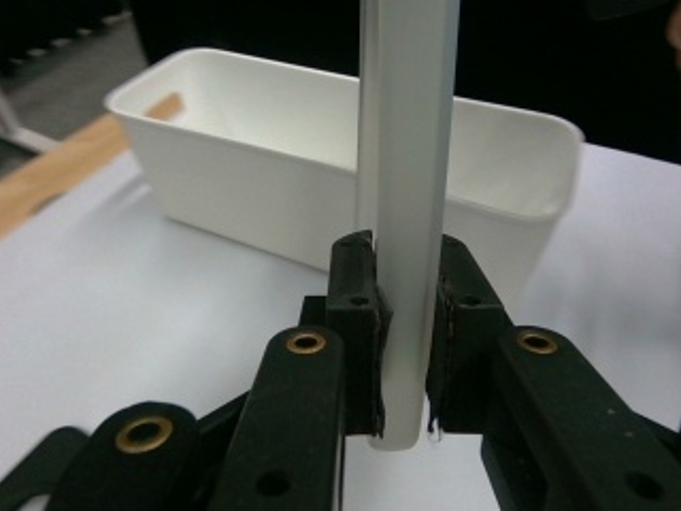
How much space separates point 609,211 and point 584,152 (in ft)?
0.259

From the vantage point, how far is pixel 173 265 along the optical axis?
1.054 feet

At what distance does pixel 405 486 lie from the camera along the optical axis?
0.220 m

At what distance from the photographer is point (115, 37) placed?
2.145m

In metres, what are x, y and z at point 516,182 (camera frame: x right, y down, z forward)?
(0.114, -0.048, 0.296)

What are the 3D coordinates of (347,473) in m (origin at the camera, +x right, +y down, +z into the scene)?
(0.004, 0.106, 0.224)

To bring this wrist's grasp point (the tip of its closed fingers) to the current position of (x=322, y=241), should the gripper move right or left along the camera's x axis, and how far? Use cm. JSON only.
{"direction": "left", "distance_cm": 2.3}

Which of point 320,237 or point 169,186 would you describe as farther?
point 169,186

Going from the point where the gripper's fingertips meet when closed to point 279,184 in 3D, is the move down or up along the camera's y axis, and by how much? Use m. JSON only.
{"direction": "up", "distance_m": 0.048}

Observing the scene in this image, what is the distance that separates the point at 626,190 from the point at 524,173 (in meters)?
0.140

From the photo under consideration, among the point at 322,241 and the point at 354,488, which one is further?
the point at 322,241

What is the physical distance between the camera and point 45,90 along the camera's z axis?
1806 mm

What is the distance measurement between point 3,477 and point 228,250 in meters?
0.174

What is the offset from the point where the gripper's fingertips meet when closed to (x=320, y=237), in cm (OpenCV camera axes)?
(-2.4, -1.9, 17.0)

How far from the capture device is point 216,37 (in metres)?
1.167

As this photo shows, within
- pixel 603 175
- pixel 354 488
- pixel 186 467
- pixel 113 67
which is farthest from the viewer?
pixel 113 67

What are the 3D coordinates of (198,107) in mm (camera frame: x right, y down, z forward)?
(-110, -115, 361)

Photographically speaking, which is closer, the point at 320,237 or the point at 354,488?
the point at 354,488

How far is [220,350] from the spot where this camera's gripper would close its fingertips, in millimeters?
187

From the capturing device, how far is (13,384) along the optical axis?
0.858ft

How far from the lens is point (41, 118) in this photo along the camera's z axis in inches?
65.54

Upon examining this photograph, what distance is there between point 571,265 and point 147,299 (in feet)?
0.937

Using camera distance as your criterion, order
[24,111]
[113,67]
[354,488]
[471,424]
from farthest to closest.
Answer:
[113,67] → [24,111] → [354,488] → [471,424]

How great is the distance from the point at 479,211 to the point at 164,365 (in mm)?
193

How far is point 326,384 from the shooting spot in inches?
2.53

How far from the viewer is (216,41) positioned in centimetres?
117.7

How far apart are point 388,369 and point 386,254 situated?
0.072ft
